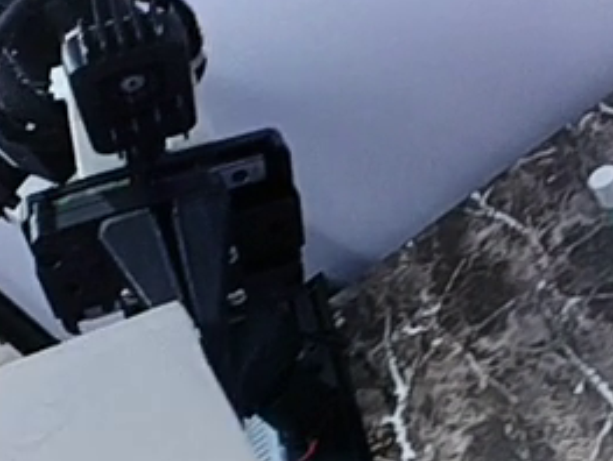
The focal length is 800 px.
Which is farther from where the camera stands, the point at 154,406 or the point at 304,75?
the point at 304,75

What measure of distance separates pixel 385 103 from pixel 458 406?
33.2 centimetres

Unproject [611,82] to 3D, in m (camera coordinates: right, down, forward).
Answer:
(0.331, -0.167, 0.824)

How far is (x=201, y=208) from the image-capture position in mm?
270

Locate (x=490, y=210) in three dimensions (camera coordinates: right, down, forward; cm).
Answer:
(18.1, -2.0, 77.1)

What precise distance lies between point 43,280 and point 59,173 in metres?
0.116

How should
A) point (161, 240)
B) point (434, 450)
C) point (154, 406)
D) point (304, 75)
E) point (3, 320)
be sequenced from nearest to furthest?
point (154, 406) < point (161, 240) < point (434, 450) < point (304, 75) < point (3, 320)

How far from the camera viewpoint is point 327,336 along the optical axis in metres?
0.799

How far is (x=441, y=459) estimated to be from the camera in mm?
586

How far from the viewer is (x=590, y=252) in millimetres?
637

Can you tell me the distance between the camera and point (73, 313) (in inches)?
11.78

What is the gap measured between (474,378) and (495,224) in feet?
0.601

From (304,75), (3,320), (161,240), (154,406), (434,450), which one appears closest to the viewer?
(154,406)

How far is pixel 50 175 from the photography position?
38.5cm

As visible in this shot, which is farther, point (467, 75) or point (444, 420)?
point (467, 75)

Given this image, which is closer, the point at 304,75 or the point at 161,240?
the point at 161,240

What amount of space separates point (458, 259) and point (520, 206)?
79 millimetres

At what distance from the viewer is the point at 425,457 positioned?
1.970ft

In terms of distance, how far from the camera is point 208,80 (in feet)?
2.534

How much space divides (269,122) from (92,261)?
532 millimetres

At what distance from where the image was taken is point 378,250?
2.893 feet

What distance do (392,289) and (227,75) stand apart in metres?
0.267

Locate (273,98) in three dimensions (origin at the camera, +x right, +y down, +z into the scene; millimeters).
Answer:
(-34, -130, 790)
